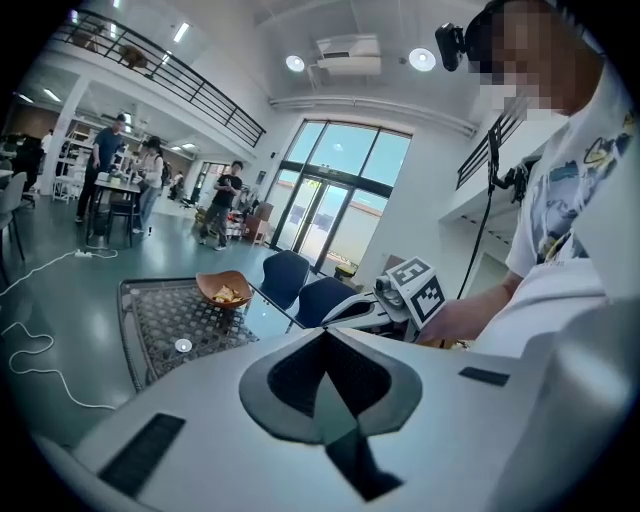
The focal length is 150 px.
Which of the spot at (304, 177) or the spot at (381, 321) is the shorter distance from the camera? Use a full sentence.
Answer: Of the spot at (304, 177) and the spot at (381, 321), the camera is closer to the spot at (381, 321).
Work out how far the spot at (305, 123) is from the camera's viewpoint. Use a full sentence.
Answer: The range from the camera to the spot at (305, 123) is 3.95 m.
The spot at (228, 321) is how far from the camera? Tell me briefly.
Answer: The depth of the spot at (228, 321) is 0.51 m.
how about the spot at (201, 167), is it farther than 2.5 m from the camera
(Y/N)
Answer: Y
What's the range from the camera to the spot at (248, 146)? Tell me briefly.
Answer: The depth of the spot at (248, 146) is 3.68 m.
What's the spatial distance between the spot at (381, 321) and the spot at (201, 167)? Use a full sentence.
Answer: The Euclidean distance from the spot at (381, 321) to the spot at (201, 167) measures 6.07 m.
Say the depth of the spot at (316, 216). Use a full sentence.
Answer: The estimated depth of the spot at (316, 216) from the camera is 3.95 m.
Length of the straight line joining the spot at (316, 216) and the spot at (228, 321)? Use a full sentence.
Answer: The actual distance between the spot at (316, 216) and the spot at (228, 321) is close to 3.69 m.
